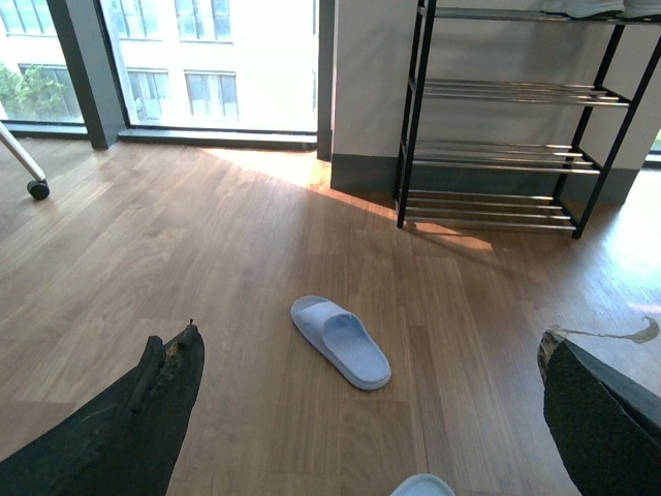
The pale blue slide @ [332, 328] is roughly 0.095 m across.
